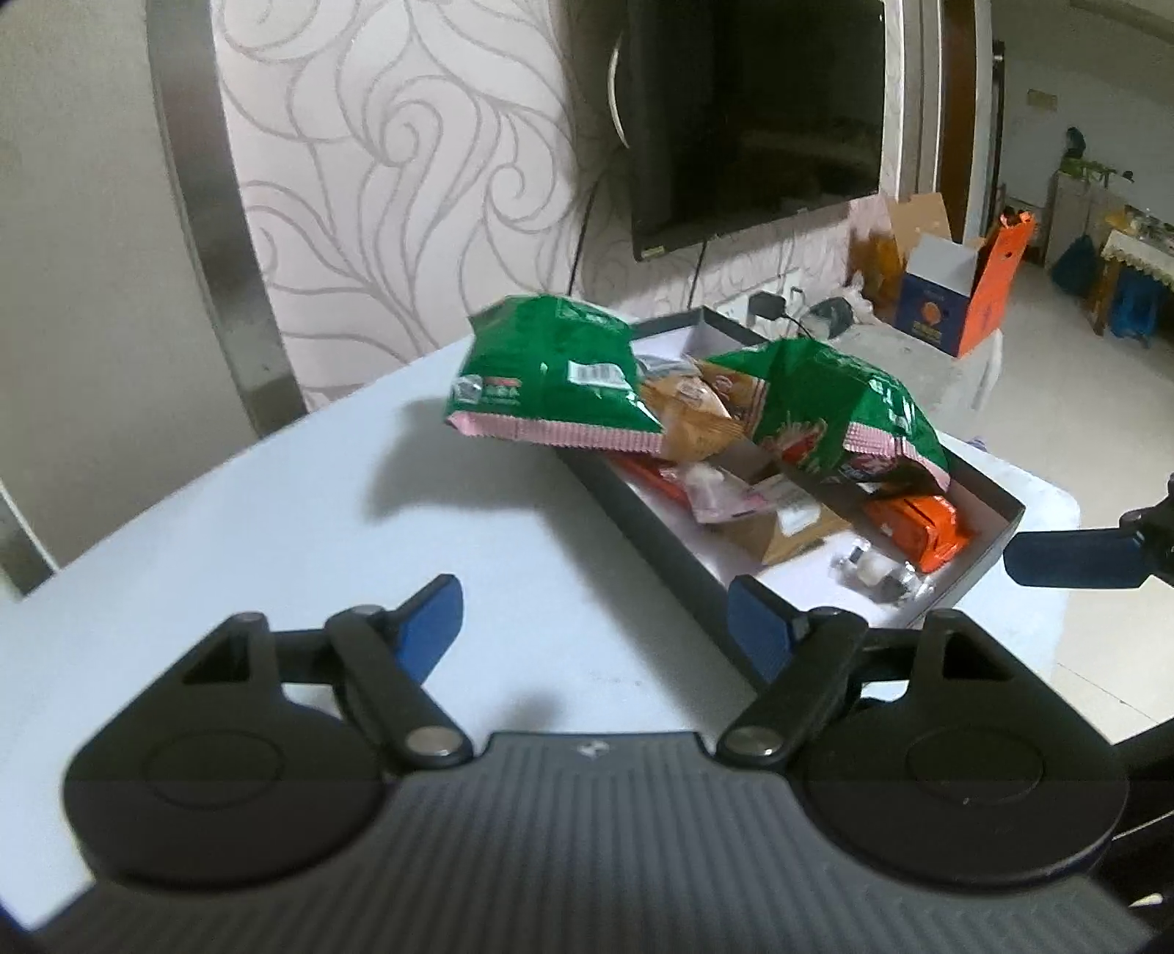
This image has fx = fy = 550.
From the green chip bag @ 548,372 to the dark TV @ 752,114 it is 28 in.
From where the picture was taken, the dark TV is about 27 in away.
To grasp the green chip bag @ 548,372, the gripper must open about 3 in.
